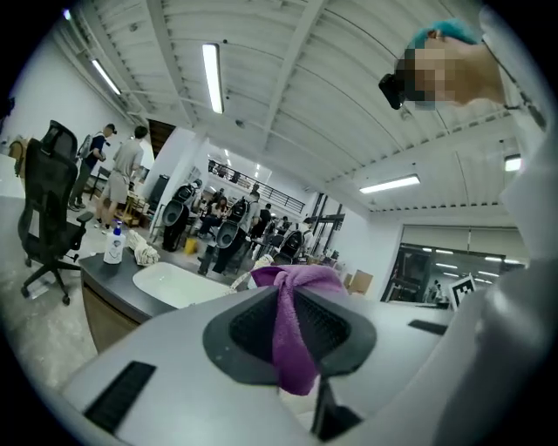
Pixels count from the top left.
distance camera the cloth at pixel (294, 324)
Measure in meters. Number only.

0.10

What distance is the point at (301, 156) from the camera at? Measure in meters. Number only.

2.74

farther from camera: the point at (173, 134) than the point at (355, 276)? (yes/no)

No.

depth of the point at (330, 147)
Measure in meters. Number only.

2.13

dist the cloth at pixel (294, 324) to the point at (334, 159)? Measure in meters. Number only.

2.88

